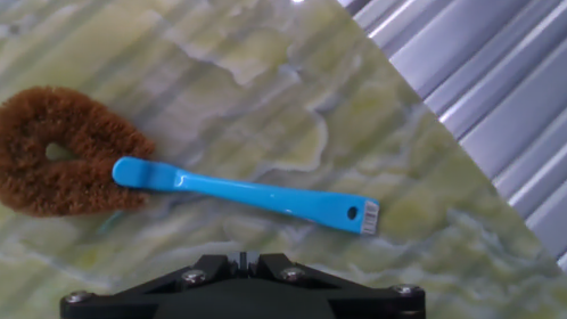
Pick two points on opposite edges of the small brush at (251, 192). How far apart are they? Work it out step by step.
Real span: about 18.2 cm
Edge pixels: (114, 165), (377, 218)
Span in the image = sqrt((377 - 114)^2 + (218 - 165)^2) = 268 px
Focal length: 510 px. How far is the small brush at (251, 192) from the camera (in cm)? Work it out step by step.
Distance from the camera = focal length * real span / span in the image = 510 * 18.2 / 268 = 34.6 cm
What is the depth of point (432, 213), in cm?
37.3
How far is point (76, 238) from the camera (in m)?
0.352
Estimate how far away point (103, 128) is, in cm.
32.0
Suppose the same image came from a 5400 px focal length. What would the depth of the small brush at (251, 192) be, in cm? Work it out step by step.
Distance from the camera = focal length * real span / span in the image = 5400 * 18.2 / 268 = 366.7 cm
